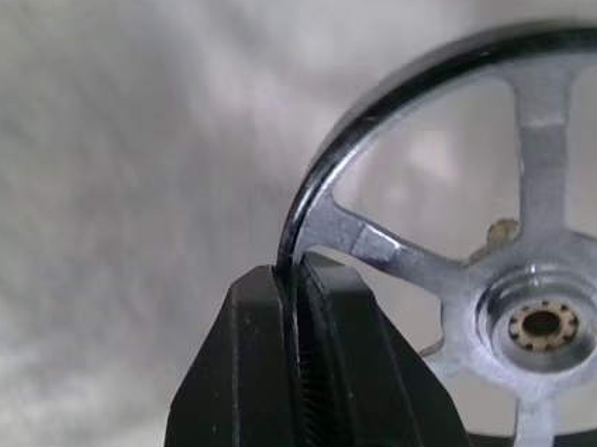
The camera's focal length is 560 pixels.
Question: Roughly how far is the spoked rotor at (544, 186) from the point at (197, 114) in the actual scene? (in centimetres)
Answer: I get 10.9 cm.

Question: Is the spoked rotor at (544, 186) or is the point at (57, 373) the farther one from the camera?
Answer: That would be the point at (57, 373).

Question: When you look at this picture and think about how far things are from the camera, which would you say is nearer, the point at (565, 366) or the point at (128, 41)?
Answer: The point at (565, 366) is in front.

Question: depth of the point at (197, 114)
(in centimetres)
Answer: Depth: 16.9 cm.

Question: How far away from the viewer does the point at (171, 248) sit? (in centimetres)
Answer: Maybe 17.5 cm.

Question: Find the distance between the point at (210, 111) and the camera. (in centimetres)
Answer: The depth is 17.0 cm.

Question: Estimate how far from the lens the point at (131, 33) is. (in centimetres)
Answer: Somewhere near 16.0 cm.

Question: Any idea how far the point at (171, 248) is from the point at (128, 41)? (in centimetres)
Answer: approx 6.4 cm

